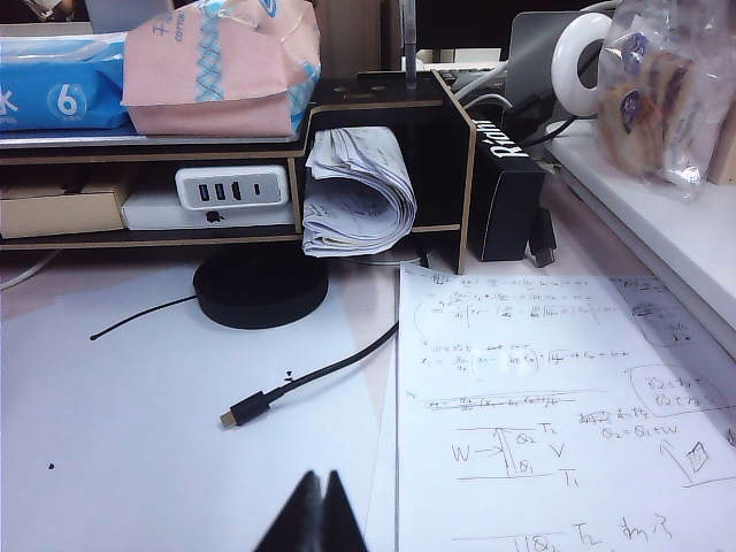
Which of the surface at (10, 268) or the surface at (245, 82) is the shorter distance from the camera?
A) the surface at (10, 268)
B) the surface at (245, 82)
B)
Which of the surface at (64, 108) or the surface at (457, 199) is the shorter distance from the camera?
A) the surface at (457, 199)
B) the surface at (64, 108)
B)
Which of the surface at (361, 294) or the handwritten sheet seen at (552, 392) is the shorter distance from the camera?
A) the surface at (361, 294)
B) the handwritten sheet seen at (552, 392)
B)
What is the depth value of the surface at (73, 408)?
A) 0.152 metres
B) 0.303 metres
B)
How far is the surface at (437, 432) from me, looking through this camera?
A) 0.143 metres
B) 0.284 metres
B)
